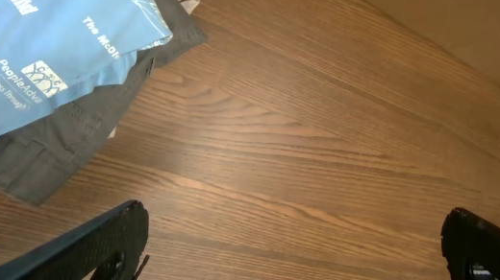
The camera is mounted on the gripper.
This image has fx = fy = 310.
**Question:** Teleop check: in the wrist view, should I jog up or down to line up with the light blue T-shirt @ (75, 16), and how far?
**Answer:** 2.2 centimetres up.

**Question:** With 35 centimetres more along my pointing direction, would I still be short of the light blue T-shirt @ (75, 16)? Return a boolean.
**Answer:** False

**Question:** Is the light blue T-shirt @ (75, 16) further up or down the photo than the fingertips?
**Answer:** Up.

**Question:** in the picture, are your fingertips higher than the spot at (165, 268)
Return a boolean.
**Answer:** True.

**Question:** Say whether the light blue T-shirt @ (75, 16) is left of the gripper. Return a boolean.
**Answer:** True

